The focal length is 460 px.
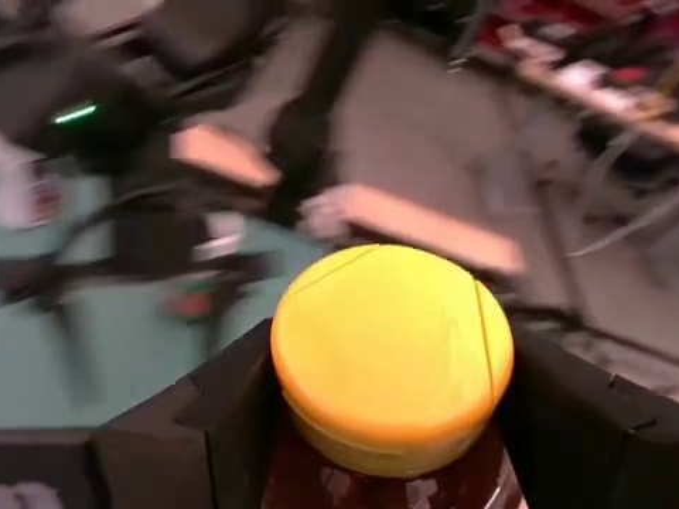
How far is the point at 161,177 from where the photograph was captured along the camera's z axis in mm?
286

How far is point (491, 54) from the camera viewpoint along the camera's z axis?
13.216 ft

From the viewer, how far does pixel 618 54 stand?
2164mm

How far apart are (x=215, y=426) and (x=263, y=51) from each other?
304 millimetres

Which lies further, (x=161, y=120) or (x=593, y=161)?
(x=593, y=161)

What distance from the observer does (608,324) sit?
2258mm

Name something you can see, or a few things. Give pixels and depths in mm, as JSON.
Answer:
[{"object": "yellow cap", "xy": [391, 355], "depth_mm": 82}]

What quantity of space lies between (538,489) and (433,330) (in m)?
0.03

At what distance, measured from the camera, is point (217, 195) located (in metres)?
0.58

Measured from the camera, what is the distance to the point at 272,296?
1.690 feet

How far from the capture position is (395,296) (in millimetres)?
89

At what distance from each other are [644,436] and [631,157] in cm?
328.2

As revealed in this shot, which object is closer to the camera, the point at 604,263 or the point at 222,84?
the point at 222,84

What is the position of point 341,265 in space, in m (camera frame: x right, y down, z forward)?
(0.000, 0.002, 0.094)

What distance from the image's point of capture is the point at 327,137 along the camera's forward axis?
0.50 m

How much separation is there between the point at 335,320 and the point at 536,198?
3.12m

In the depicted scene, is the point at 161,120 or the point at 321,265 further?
the point at 161,120

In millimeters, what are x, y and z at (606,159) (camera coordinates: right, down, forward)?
(1622, -580, 2799)
